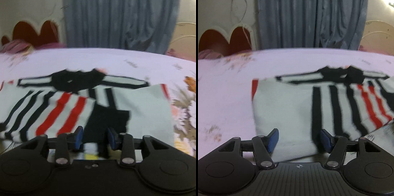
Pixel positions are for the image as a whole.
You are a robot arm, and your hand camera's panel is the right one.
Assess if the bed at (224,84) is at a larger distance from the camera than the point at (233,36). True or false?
False.
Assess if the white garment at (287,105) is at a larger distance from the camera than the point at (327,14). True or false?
False.
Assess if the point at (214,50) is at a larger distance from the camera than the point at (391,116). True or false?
True.
